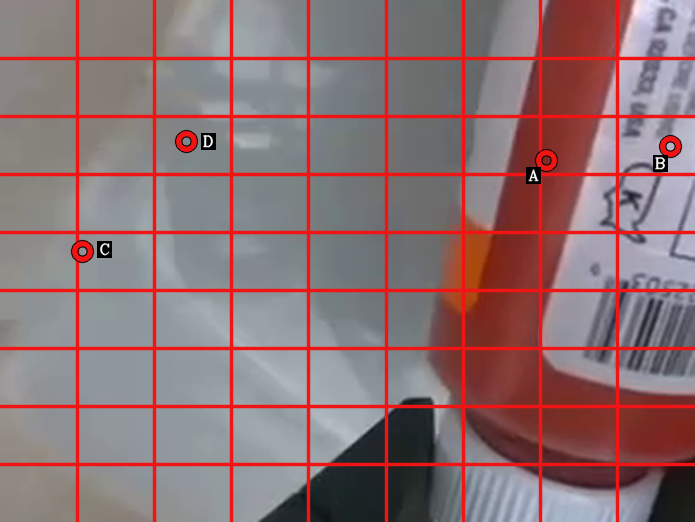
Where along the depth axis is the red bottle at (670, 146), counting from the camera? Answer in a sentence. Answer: The camera's distance to the red bottle at (670, 146) comes out to 2.6 in.
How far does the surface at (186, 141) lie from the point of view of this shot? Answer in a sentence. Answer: The estimated depth of the surface at (186, 141) from the camera is 4.8 in.
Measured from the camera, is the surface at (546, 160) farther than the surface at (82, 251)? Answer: No
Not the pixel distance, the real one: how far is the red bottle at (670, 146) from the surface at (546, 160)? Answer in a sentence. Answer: The direct distance between the red bottle at (670, 146) and the surface at (546, 160) works out to 0.4 in.
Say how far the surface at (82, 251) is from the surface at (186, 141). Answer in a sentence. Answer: The vector from the surface at (82, 251) to the surface at (186, 141) has a length of 1.0 in.
